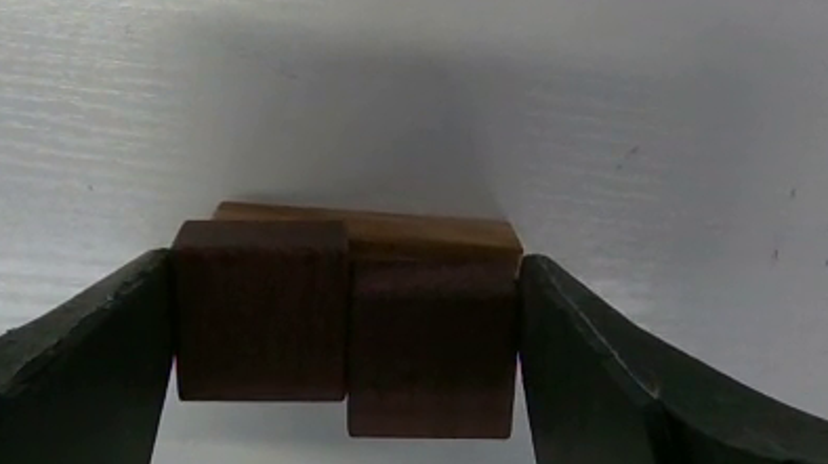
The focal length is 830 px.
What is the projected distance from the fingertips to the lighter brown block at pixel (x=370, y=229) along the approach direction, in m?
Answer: 0.011 metres.
